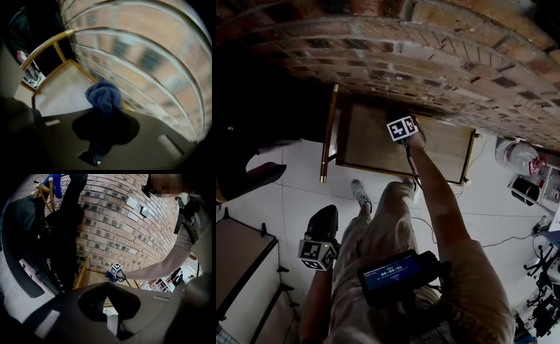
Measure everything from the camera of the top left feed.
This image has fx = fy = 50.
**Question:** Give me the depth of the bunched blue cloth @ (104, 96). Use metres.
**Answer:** Roughly 0.103 metres.

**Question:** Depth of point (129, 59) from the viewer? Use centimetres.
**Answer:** Its depth is about 8.7 centimetres.

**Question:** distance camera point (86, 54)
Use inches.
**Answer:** Close to 7.2 inches.

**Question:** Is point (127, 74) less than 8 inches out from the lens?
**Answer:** Yes.

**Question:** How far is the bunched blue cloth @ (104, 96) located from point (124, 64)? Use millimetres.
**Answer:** Around 81 millimetres.

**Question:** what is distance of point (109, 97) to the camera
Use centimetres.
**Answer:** Roughly 10.1 centimetres.

